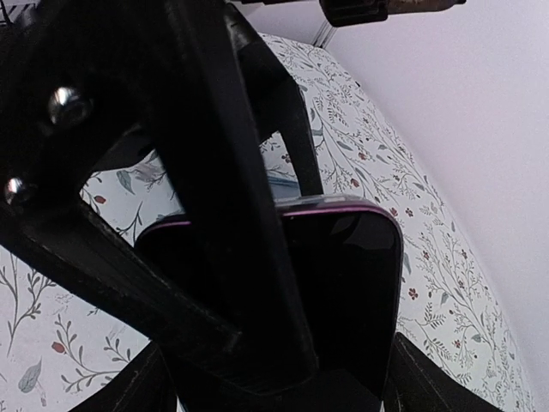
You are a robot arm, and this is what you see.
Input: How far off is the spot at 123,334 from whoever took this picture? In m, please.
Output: 0.181 m
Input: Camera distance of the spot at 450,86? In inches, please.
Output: 18.9 in
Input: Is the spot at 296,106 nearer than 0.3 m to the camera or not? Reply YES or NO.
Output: YES
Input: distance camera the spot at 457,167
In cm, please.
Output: 49.6 cm
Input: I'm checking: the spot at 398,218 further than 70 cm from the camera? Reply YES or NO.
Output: NO
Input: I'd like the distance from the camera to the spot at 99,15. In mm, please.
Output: 24 mm
